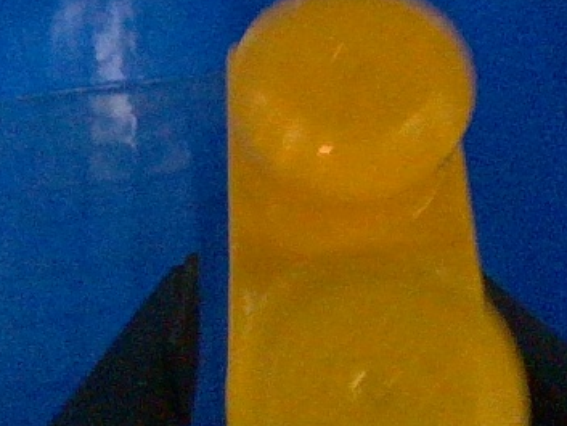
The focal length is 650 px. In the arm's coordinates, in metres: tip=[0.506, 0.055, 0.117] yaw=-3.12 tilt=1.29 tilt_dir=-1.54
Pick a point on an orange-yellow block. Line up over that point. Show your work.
Orange-yellow block: at (350, 275)
Going straight down, the gripper lands at: (315, 290)
Gap right in the picture: about 0.004 m
Gap up in the picture: about -0.012 m (as if seen from straight overhead; perspective puts the point's pixel above the landing spot)
Picture right, in the arm's axes = (cos(yaw), sin(yaw)) = (cos(-3.12), sin(-3.12)) = (-1.000, -0.022)
Picture up, in the arm's axes = (-sin(yaw), cos(yaw)) = (0.022, -1.000)
Move = gap right * picture right + gap up * picture up = 0.004 * (-1.000, -0.022) + (-0.012) * (0.022, -1.000) = (-0.004, 0.012) m
Target = tip + move = (0.506, 0.055) + (-0.004, 0.012) = (0.502, 0.067) m
Distance to move = sqrt((-0.004)^2 + 0.012^2) = 0.013 m
Lined up to begin with (within 0.02 m)? 0.013 < 0.02, so yes
